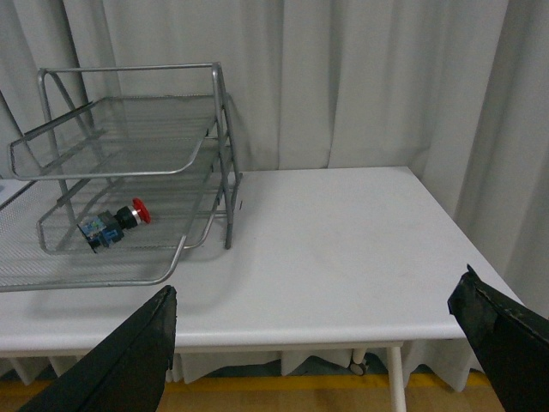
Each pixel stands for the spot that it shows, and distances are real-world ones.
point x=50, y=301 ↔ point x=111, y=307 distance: 8.7 cm
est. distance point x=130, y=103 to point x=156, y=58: 10.5 cm
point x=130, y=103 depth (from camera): 66.3 cm
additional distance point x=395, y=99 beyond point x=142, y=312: 58.4 cm
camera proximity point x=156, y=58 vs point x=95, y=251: point x=95, y=251
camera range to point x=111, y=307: 43.8 cm
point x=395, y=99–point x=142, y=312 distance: 68.9 cm
